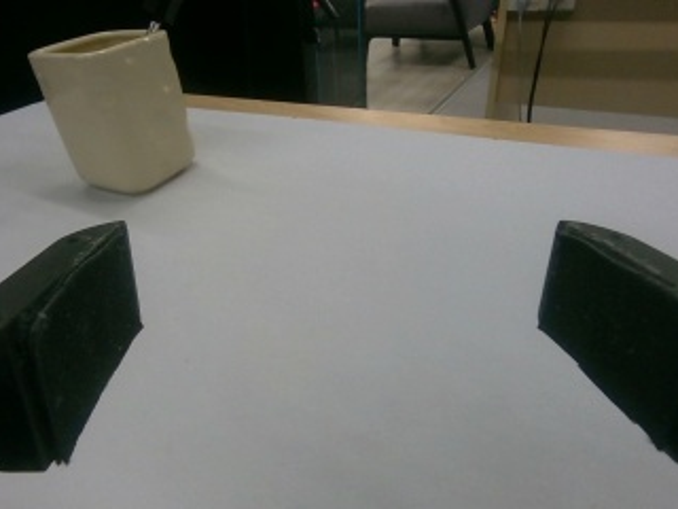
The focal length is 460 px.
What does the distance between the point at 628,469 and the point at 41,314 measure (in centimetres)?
18.5

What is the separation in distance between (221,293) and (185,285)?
25 millimetres

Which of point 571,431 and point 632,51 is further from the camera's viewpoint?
point 632,51

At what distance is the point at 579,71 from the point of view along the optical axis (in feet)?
4.624

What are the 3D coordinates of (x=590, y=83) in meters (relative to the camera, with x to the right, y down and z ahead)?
(0.742, -0.507, 1.414)

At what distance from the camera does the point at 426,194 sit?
33.4cm

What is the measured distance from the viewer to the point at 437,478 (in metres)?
0.164

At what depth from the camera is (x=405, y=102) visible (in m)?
2.756

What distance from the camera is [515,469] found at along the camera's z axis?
16.5cm

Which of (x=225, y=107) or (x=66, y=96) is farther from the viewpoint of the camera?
(x=225, y=107)

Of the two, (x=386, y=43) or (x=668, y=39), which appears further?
(x=386, y=43)

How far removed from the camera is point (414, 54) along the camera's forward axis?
147.40 inches

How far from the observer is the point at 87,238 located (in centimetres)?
8.0

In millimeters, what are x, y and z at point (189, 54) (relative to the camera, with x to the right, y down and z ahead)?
(-472, -633, 1418)

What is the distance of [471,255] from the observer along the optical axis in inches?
10.64

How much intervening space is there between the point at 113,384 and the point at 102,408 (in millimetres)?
13

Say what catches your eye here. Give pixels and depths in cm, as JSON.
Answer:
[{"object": "cup", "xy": [115, 107], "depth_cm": 31.3}]

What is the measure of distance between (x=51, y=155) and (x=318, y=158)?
0.913ft
